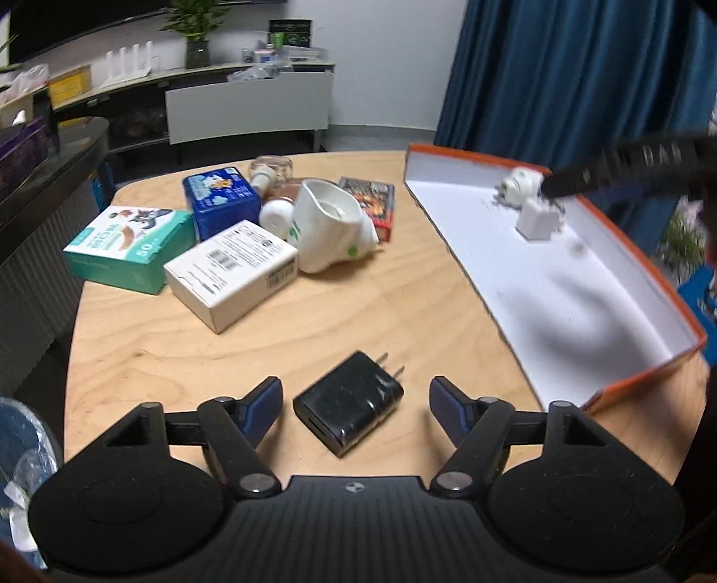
What depth does the camera see the blue tin at 220,200 at?
A. 24.6 cm B. 12.6 cm C. 47.9 cm D. 93.1 cm
Answer: A.
Where along the depth axis is the green box at 128,249, counting from the camera?
A. 19.4 cm B. 13.0 cm
Answer: A.
Which of the two, the spot at 447,41 or the black plug charger at 348,402, is further from the camera?
A. the spot at 447,41 B. the black plug charger at 348,402
Answer: A.
